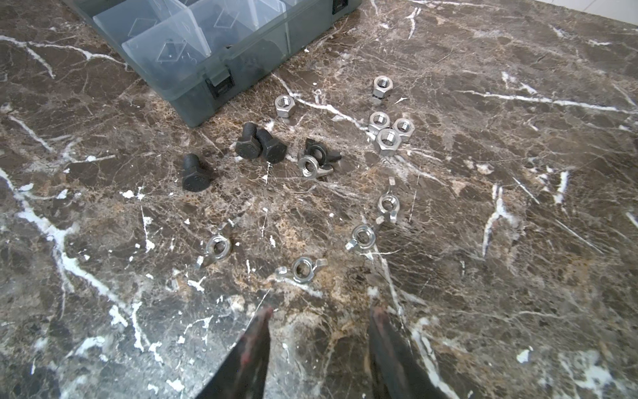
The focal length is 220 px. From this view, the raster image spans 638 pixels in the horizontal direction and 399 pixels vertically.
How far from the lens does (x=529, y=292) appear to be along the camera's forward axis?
178 mm

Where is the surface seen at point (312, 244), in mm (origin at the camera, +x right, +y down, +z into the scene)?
(-5, 37, 194)

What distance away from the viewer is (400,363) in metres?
0.066

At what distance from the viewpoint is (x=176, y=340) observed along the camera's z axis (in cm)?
16.7

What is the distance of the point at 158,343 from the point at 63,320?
79 mm

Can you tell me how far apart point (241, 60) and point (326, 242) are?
0.190m

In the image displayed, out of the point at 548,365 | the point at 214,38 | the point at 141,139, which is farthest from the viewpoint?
the point at 214,38

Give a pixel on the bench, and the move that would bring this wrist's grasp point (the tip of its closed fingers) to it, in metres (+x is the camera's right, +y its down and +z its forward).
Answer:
(256, 219), offset (-0.056, -0.032, 0.107)

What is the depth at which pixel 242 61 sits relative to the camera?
0.229 meters

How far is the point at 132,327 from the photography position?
170 millimetres

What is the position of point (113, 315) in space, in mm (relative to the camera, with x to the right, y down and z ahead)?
(-159, 85, 173)

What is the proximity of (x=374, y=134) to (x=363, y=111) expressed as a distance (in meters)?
0.031

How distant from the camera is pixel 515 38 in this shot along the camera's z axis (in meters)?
0.298

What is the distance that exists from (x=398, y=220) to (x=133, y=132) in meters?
0.286

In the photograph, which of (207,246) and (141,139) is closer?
(207,246)

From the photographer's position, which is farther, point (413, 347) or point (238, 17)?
point (238, 17)

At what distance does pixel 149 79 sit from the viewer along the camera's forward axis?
0.663 ft

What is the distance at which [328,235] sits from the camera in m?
0.197
